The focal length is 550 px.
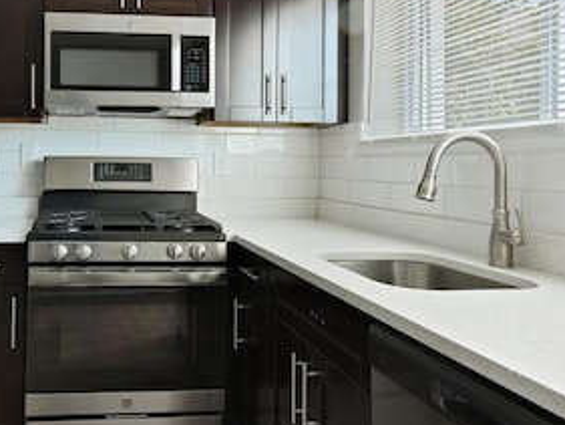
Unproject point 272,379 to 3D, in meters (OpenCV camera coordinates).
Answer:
(-0.06, 0.56, 1.96)

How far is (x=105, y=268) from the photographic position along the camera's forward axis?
2.03 m

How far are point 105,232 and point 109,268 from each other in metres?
0.14

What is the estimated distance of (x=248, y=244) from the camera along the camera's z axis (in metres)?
2.07

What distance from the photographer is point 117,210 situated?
2.62m

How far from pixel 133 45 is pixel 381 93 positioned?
110 cm

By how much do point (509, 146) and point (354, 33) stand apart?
1142mm

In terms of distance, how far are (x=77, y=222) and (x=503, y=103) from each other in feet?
5.25

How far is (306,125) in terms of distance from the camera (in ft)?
9.44

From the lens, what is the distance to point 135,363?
2109 millimetres

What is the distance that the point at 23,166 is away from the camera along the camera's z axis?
2.50 meters

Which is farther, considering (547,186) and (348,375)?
(547,186)

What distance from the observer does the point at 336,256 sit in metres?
1.89

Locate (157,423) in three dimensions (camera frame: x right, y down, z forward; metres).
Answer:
(-0.50, 0.82, 2.15)

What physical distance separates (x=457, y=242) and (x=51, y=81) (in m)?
1.67

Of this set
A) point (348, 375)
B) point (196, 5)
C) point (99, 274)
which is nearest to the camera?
point (348, 375)

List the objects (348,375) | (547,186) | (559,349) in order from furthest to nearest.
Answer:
1. (547,186)
2. (348,375)
3. (559,349)

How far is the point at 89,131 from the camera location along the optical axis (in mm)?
2585

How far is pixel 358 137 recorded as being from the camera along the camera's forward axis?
8.73 ft

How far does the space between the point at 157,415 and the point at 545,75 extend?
173 centimetres

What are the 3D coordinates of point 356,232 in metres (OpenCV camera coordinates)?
(0.29, 0.08, 2.53)

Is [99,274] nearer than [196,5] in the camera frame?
Yes

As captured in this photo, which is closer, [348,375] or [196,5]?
[348,375]
